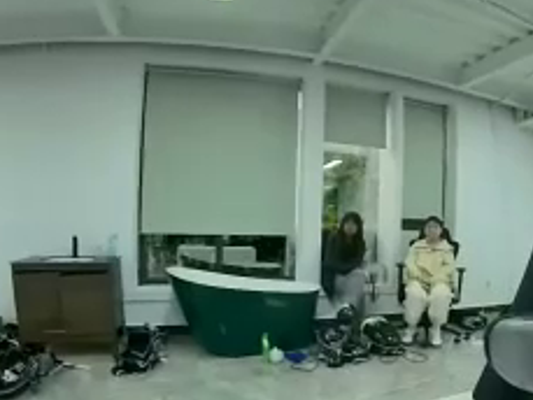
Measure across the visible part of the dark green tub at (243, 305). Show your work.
Actual size ≈ 100.3 cm
Edges: (182, 309), (311, 325)
Size in the image = √((311 - 182)² + (325 - 309)²) = 130 px
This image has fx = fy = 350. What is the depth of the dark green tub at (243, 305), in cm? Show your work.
Depth = focal length · actual size / size in the image = 350 · 100.3 / 130 = 270.0 cm
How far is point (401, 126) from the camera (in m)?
3.520
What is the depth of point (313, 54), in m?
2.953
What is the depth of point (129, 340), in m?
2.462
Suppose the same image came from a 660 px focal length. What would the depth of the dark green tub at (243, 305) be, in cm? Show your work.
Depth = focal length · actual size / size in the image = 660 · 100.3 / 130 = 509.2 cm
